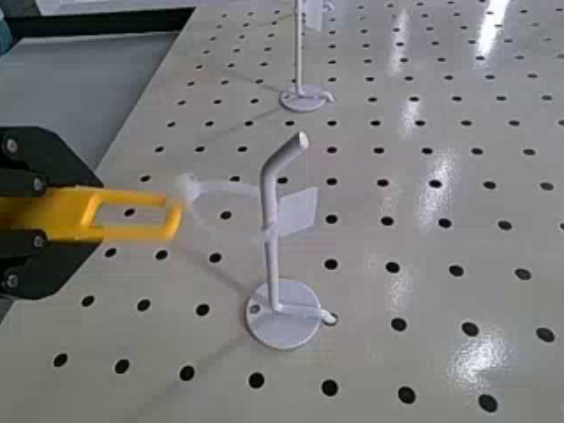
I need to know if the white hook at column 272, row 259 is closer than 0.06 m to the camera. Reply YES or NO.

NO.

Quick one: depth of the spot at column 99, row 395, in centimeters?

Around 14.9 cm.

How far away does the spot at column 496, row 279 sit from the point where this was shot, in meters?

Around 0.178 m.

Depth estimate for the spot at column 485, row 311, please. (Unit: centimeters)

Around 16.8 cm.

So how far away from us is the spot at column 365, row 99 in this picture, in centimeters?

Around 28.1 cm.

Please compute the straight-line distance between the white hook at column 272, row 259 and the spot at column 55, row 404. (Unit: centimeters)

Around 10.8 cm.

